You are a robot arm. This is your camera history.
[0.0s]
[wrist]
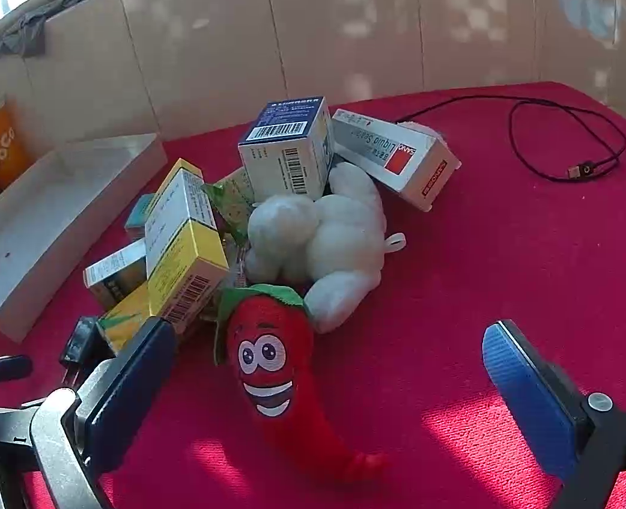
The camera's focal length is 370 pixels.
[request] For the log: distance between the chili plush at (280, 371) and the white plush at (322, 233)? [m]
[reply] ~0.091m
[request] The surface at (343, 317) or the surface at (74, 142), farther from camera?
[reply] The surface at (74, 142)
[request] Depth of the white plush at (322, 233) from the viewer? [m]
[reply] ~0.226m
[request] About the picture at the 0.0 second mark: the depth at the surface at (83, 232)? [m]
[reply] ~0.324m
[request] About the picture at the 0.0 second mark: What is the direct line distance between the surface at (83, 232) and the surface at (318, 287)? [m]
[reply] ~0.261m
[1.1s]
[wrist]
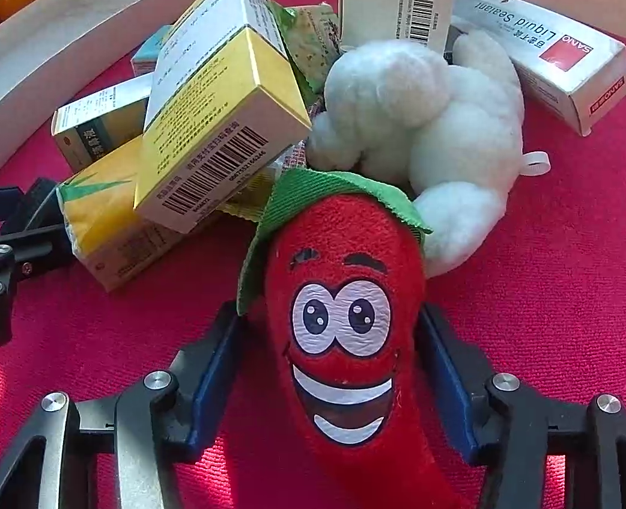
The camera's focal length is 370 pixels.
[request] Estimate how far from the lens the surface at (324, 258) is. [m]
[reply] ~0.089m
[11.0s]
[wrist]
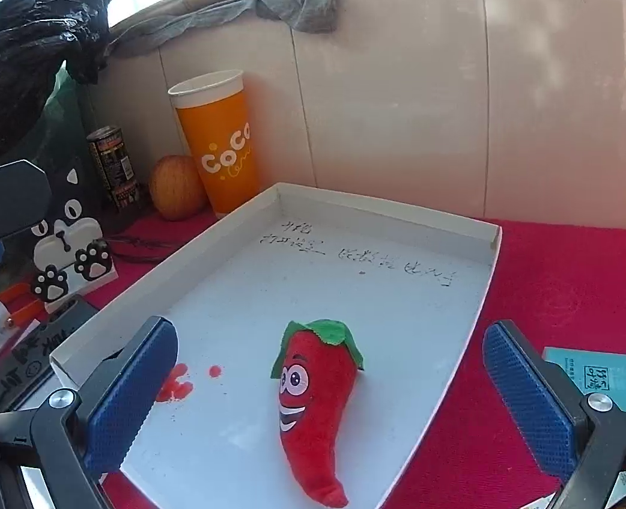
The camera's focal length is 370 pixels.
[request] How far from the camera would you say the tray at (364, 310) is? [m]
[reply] ~0.294m
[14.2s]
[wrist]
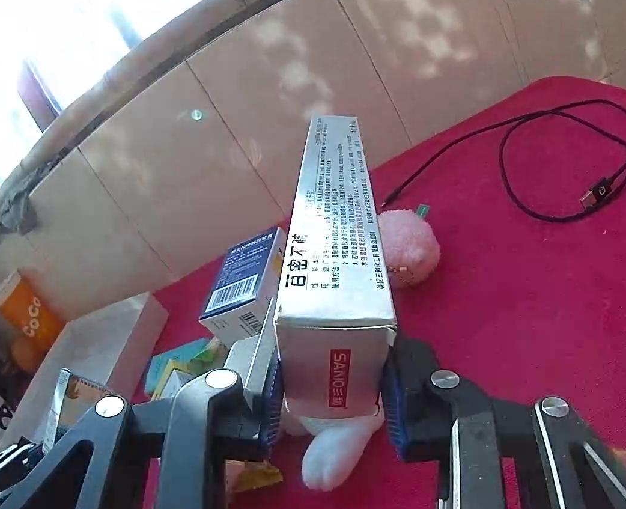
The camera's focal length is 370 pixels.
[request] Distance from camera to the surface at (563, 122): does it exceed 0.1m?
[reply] Yes
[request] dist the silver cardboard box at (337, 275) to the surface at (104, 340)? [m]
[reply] ~0.539m
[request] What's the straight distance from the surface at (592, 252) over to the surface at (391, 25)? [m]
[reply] ~0.350m
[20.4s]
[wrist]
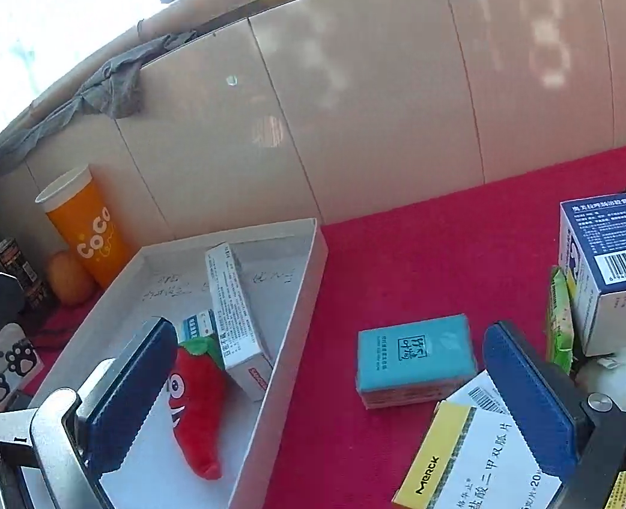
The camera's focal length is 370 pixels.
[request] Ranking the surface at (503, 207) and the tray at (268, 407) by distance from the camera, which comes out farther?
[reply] The surface at (503, 207)
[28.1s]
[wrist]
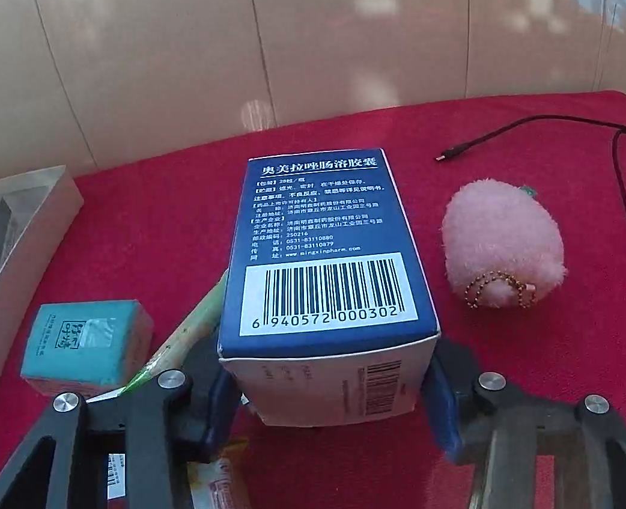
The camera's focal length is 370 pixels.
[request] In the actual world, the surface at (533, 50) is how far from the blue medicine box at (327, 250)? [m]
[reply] ~0.369m
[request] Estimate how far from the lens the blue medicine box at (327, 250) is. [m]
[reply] ~0.100m
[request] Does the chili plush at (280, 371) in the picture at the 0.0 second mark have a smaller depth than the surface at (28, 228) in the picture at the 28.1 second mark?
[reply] Yes
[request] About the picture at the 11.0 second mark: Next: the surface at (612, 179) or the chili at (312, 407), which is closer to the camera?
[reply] The chili at (312, 407)
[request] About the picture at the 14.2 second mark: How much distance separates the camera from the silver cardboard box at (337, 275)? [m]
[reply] ~0.097m
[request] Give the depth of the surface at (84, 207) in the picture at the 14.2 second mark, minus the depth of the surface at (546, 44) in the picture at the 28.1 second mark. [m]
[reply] 0.179m
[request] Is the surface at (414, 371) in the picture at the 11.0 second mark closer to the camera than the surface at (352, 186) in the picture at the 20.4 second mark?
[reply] Yes
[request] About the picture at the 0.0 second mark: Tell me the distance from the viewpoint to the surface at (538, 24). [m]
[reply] ~0.410m
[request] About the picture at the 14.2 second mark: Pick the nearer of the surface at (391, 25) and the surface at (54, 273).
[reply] The surface at (391, 25)
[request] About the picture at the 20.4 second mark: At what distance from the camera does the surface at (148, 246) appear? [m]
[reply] ~0.448m
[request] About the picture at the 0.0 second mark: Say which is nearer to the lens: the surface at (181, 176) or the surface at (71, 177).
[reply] The surface at (181, 176)
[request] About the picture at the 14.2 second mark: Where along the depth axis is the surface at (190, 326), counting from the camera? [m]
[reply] ~0.418m
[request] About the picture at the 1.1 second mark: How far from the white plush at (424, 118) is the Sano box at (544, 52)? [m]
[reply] ~0.081m
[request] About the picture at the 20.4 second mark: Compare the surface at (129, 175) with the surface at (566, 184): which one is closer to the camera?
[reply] The surface at (566, 184)
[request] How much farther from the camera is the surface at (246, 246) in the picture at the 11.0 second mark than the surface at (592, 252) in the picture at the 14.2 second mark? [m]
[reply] 0.187m
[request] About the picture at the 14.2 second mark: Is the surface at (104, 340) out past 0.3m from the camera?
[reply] Yes
